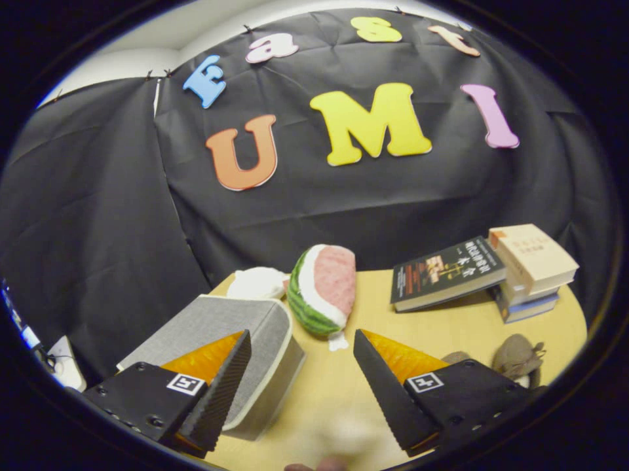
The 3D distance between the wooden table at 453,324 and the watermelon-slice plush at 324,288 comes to 30 cm.
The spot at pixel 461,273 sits 37 cm from the camera.
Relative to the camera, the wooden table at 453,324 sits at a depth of 33 cm.
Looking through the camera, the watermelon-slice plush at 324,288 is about 41 cm away.
